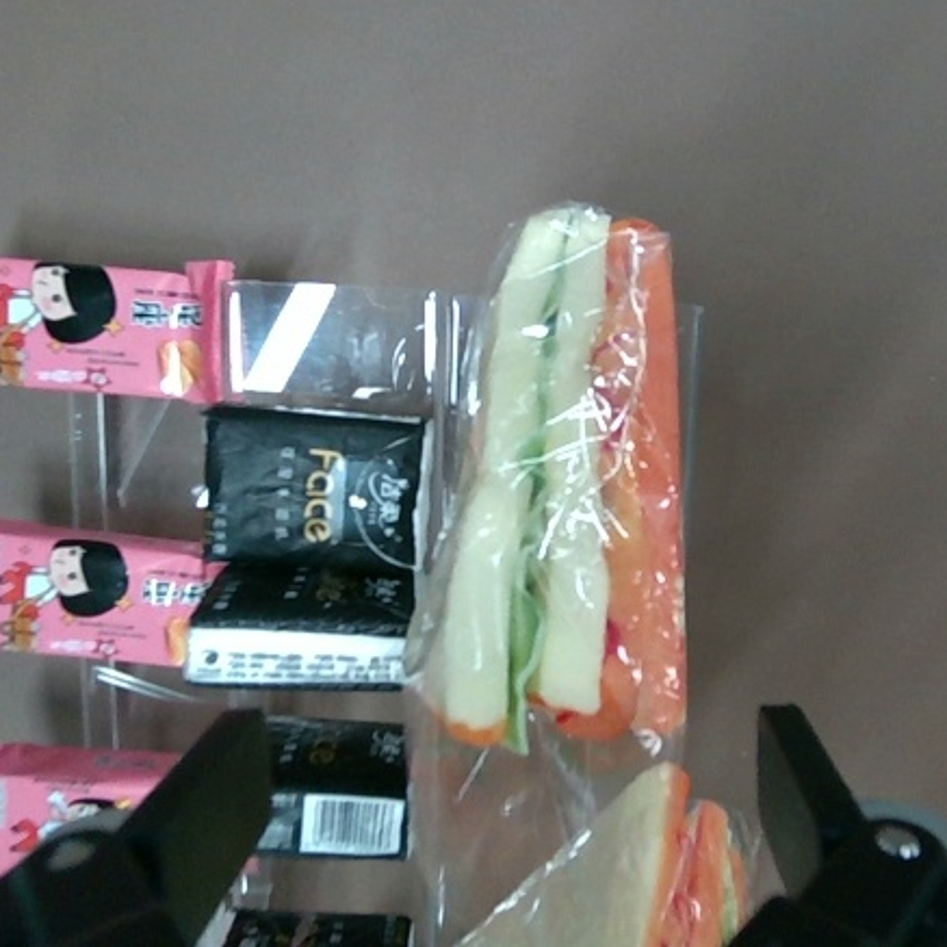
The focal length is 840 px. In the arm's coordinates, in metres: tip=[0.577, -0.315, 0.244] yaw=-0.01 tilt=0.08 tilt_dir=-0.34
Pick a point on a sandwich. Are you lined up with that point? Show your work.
Sandwich: pixel (560, 616)
Spot straight below the gripper: (519, 615)
Offset right in the image: about 0.010 m
Offset up in the image: about -0.001 m
Image right, in the arm's axes = (cos(yaw), sin(yaw)) = (cos(-0.01), sin(-0.01)) = (1.000, -0.010)
Image up, in the arm's axes = (-sin(yaw), cos(yaw)) = (0.010, 1.000)
Move = offset right * image right + offset up * image up = 0.010 * (1.000, -0.010) + (-0.001) * (0.010, 1.000) = (0.010, -0.001) m
Goal = tip + move = (0.577, -0.315) + (0.010, -0.001) = (0.587, -0.316) m
Distance to move = sqrt(0.010^2 + (-0.001)^2) = 0.010 m
Lined up (within 0.02 m)? 0.010 < 0.02, so yes
